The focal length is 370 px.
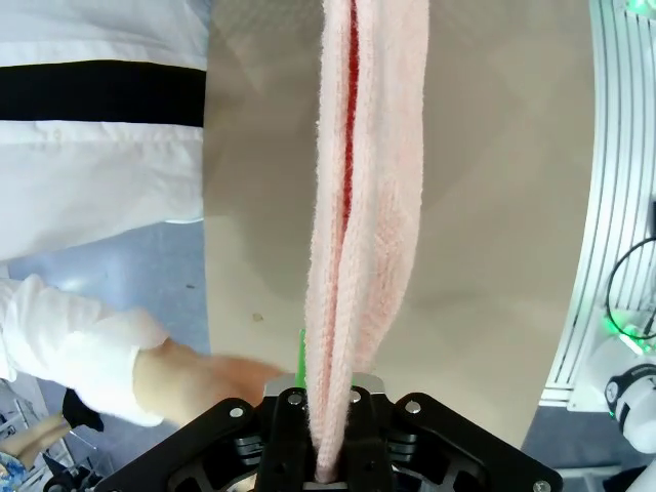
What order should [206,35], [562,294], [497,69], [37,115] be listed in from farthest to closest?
[206,35], [562,294], [497,69], [37,115]

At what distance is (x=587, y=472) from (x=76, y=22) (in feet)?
8.376

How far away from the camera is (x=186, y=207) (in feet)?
1.895

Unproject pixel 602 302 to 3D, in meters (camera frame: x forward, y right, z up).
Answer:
(0.584, 0.539, -0.100)

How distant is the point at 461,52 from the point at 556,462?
2070 millimetres

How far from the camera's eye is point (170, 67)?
46.6 centimetres

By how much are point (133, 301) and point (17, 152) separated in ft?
5.776

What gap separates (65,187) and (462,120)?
1.706 ft

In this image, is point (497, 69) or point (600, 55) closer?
point (497, 69)

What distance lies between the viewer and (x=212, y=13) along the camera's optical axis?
0.512 metres

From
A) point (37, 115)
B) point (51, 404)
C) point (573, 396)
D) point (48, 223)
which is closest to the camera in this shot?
point (37, 115)

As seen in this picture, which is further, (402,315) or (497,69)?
(402,315)

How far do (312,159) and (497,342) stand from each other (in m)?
0.395

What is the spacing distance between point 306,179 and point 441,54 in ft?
0.872

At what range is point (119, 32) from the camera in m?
0.370

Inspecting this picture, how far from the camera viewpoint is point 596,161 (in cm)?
53.3

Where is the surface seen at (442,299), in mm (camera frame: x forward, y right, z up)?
(527, 170, -70)

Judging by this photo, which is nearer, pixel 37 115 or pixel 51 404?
pixel 37 115

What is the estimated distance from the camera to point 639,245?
53.7 cm

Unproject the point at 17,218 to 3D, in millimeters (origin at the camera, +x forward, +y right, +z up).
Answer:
(319, -354, 38)

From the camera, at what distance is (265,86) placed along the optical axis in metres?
0.521

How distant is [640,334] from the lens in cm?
54.2

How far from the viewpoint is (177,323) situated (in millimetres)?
1787
